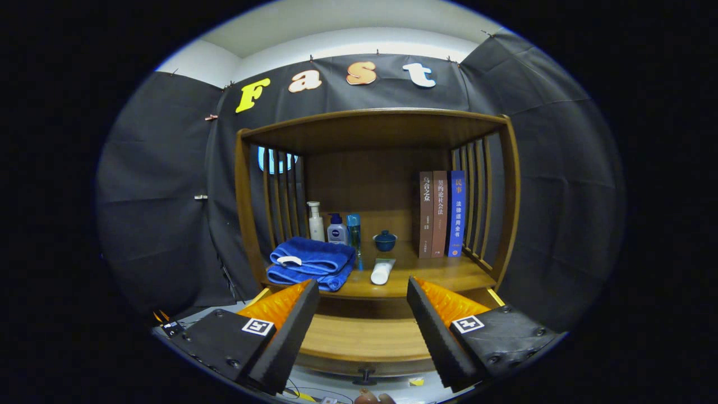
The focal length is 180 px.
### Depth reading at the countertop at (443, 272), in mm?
~381 mm

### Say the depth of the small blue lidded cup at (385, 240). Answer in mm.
~527 mm

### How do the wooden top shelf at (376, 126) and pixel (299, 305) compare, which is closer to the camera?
pixel (299, 305)

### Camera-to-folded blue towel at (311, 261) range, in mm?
~369 mm

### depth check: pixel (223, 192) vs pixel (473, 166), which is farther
pixel (223, 192)

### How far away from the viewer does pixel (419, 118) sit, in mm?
~278 mm

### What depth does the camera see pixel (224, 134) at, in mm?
~909 mm

